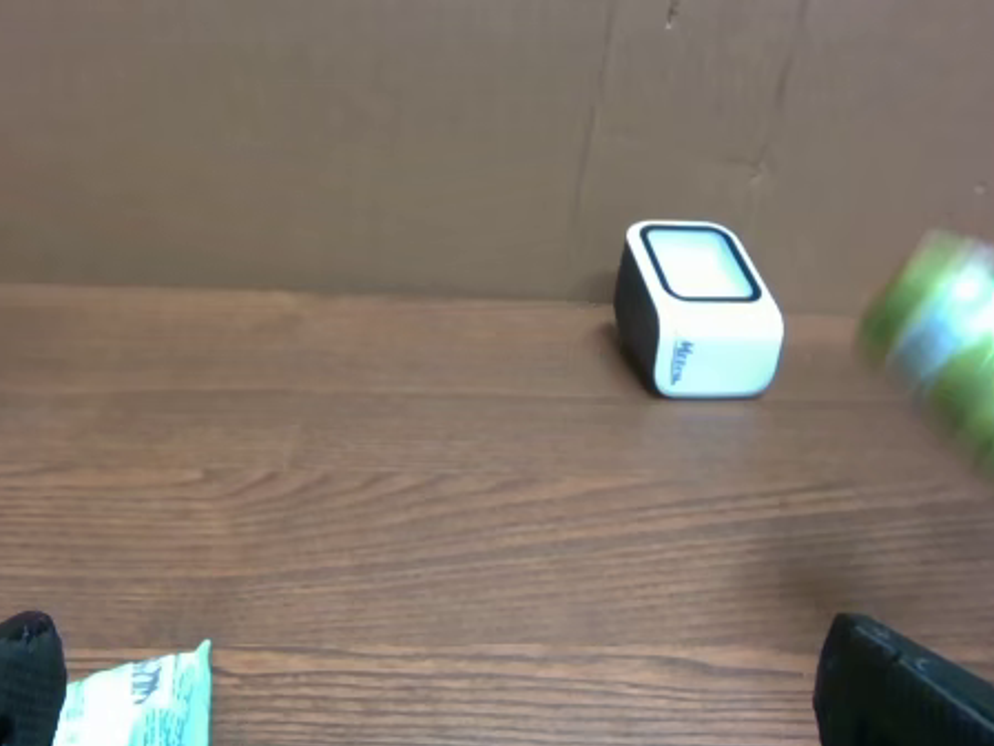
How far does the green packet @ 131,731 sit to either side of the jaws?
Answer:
0.094 metres left
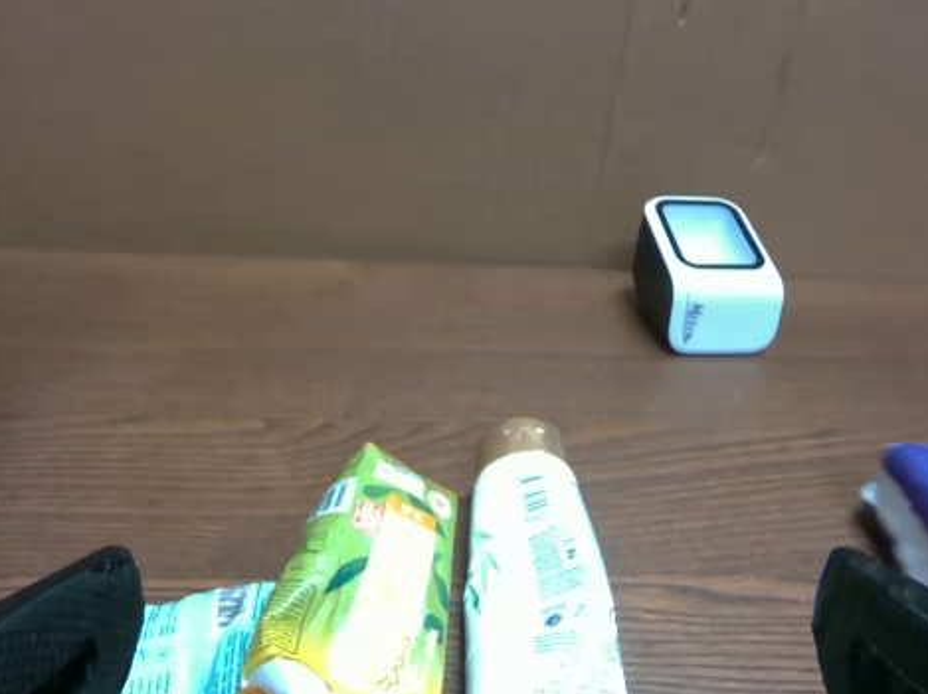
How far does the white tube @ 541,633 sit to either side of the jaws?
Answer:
0.028 metres right
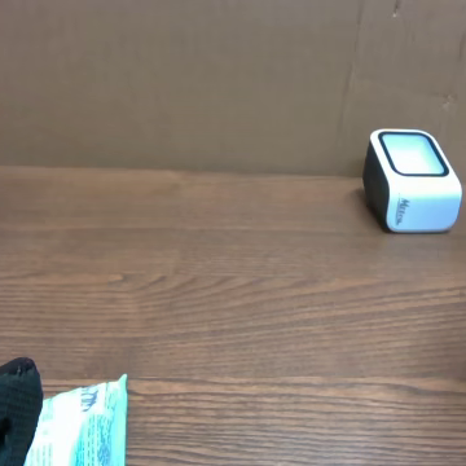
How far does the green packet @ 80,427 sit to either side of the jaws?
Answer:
0.094 metres left
